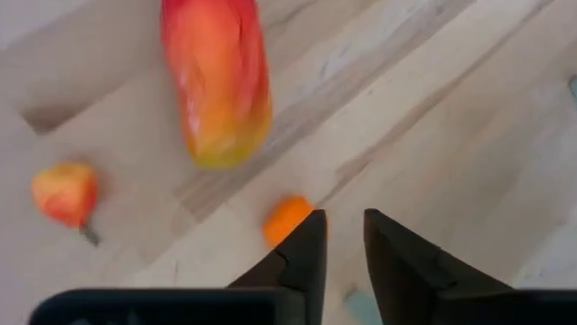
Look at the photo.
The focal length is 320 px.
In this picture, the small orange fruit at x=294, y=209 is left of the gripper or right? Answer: left
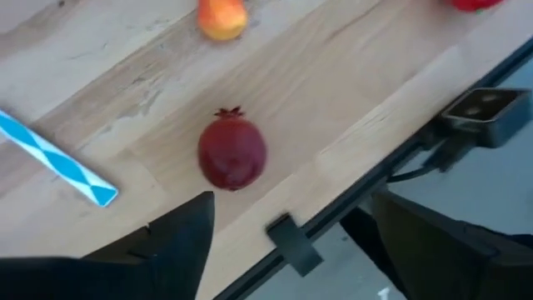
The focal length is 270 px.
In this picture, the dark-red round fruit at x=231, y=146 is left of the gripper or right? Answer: left
